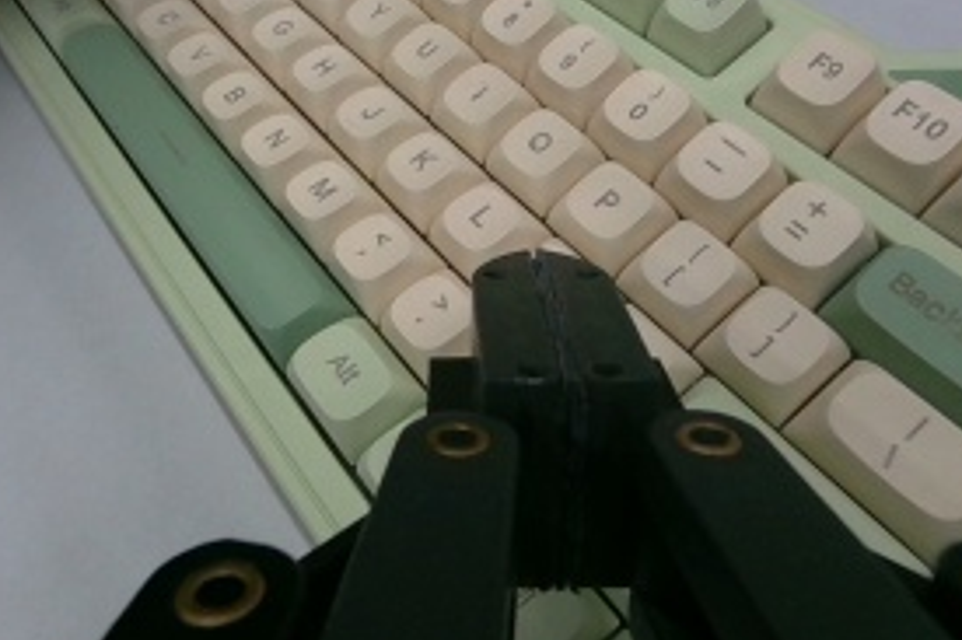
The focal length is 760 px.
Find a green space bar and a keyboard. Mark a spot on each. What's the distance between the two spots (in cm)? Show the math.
Green space bar: pixel (281, 292), depth ≈ 14.5 cm
Keyboard: pixel (435, 82), depth ≈ 16.4 cm
Difference in the image plane ≈ 5.3 cm
Depth difference = 16.4 − 14.5 = 1.9 cm
Straight-line distance = √(difference in the image plane² + depth difference²) = √(5.3² + 1.9²) = 5.6 cm
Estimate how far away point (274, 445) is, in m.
0.135
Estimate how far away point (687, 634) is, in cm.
6.3
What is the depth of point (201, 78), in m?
0.177
